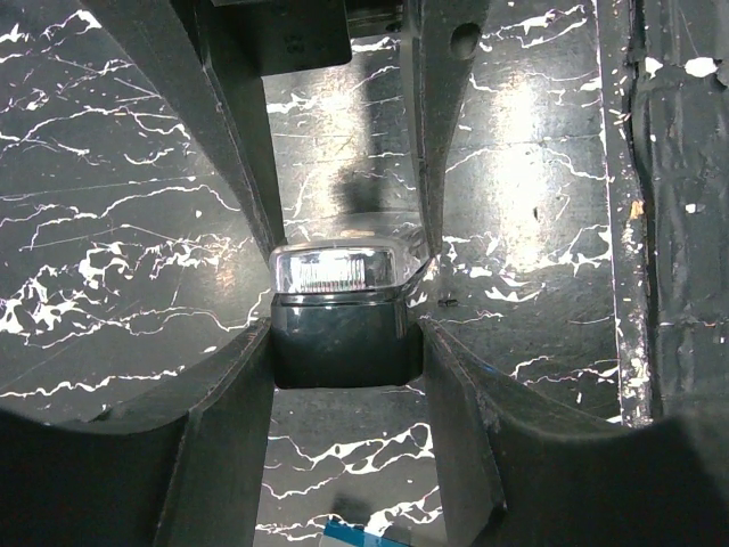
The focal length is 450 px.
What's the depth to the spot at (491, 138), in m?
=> 0.304m
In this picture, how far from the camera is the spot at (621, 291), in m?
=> 0.304m
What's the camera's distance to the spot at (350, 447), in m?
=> 0.328m
